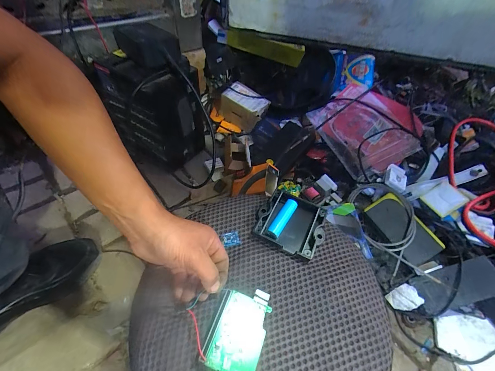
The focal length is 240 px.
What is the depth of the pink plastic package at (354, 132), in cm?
72.1
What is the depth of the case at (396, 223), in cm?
56.3
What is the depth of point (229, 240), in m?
0.354
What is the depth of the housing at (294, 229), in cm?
36.9
